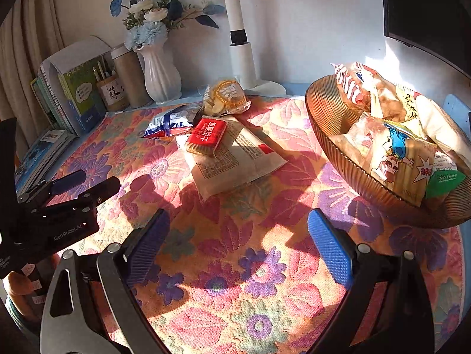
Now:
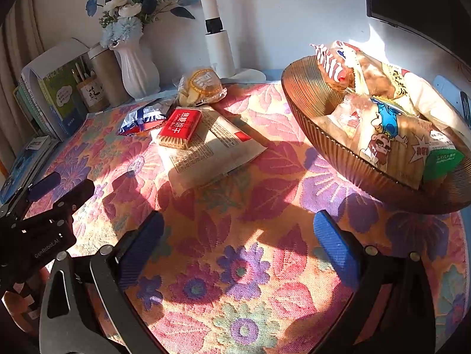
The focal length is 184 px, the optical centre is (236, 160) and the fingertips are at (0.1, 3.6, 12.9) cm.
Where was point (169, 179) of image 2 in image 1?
[196, 184]
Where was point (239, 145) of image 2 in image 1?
[262, 156]
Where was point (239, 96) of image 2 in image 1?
[262, 109]
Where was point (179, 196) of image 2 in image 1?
[205, 200]
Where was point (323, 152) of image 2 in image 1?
[338, 168]
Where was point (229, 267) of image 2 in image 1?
[250, 267]
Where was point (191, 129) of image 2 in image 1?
[218, 139]
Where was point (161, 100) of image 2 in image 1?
[186, 107]
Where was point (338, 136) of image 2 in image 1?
[352, 154]
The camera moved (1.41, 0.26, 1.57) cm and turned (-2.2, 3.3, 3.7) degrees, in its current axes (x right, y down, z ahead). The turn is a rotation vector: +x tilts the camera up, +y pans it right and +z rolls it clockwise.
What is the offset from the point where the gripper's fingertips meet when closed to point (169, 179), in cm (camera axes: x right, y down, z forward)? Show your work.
In image 1: (196, 184)
Lens distortion: too large to triangulate
Estimated depth ≈ 16.7 cm
Right of the camera ≈ -6.4 cm
Down from the camera ≈ 1.8 cm
From the fingertips = (right, down, depth) - fingertips = (-6.4, 1.8, 16.7) - (0.1, 3.6, 12.9) = (-6.5, -1.8, 3.8) cm
Between the fingers? no
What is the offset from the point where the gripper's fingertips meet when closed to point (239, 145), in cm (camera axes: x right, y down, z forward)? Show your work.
In image 1: (262, 156)
Lens distortion: small
Without the rotation = (262, 156) rotated by (2.2, -3.3, -3.7) degrees = (251, 148)
Disparity in x = 251 - 239 = 12 px
Pixels from centre = 251 - 236 = 15 px
Depth = (focal length × move right - pixels from centre × move ahead) / disparity = (184 × 1.41 - 15 × 1.57) / 12 = (259.44 - 23.55) / 12 = 235.89 / 12 = 19.7 cm
Right of the camera = (x - centre x) × depth / focal length = (239 - 236) × 19.7 / 184 = 0.3 cm
Down from the camera = (y - centre y) × depth / focal length = (145 - 160) × 19.7 / 184 = -1.6 cm
From the fingertips = (right, down, depth) - fingertips = (0.3, -1.6, 19.7) - (0.1, 3.6, 12.9) = (0.2, -5.2, 6.8) cm
Between the fingers? no
